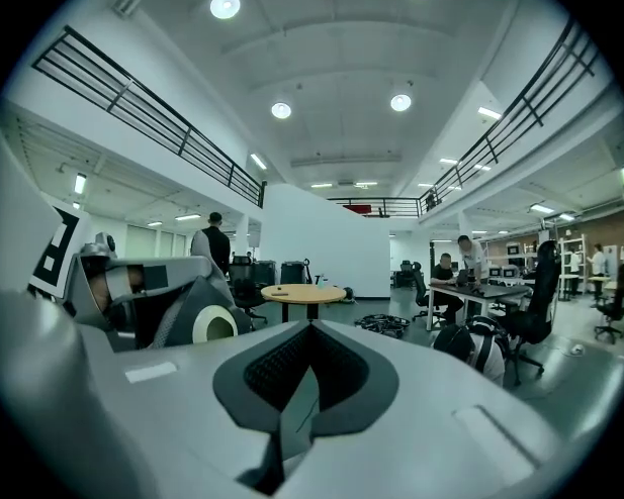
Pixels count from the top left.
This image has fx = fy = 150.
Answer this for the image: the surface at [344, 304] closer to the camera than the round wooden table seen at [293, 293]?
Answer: no
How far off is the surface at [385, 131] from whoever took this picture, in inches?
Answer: approx. 160.6 in
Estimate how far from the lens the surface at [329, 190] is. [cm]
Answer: approx. 783.7 cm
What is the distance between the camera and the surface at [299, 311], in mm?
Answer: approx. 2973 mm
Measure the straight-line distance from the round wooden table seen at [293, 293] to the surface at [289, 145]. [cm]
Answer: approx. 588.9 cm
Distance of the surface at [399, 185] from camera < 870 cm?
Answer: yes
